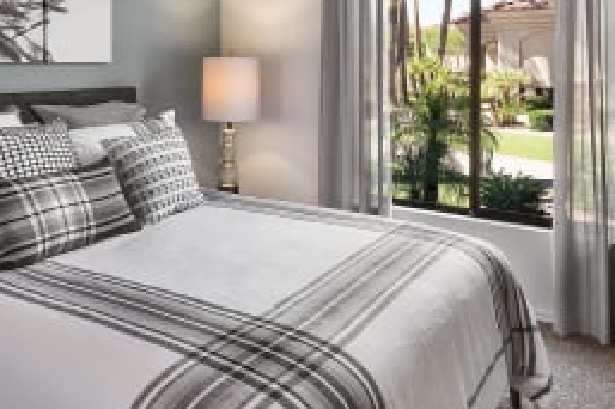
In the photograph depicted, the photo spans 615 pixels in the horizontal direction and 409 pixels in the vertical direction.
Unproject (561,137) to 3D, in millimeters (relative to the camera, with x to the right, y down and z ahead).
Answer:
(1245, -347, 2991)

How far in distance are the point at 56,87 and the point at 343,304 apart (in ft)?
7.27

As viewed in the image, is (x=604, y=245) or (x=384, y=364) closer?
(x=384, y=364)

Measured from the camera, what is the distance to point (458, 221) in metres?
3.55

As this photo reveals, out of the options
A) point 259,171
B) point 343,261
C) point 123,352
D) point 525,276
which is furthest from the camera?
point 259,171

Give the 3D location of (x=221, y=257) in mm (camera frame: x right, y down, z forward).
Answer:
(-297, 167, 2075)

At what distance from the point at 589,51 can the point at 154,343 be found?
2.46m

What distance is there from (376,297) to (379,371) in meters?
0.34

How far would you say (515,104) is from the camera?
353cm

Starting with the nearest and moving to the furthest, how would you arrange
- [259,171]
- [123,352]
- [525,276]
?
1. [123,352]
2. [525,276]
3. [259,171]

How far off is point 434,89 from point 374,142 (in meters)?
0.49

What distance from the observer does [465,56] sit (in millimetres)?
3507

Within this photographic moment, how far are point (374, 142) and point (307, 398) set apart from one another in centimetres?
249

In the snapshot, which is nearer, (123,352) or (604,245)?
(123,352)

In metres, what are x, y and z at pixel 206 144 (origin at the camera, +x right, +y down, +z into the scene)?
(-0.70, -0.43, 4.13)

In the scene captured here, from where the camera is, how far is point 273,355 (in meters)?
1.40

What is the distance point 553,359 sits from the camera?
2.93m

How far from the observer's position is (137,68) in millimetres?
3570

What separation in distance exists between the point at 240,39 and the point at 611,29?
231cm

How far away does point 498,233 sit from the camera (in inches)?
135

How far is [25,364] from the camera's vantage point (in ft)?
4.75

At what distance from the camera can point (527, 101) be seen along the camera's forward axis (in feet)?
11.5

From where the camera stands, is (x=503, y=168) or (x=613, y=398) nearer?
(x=613, y=398)
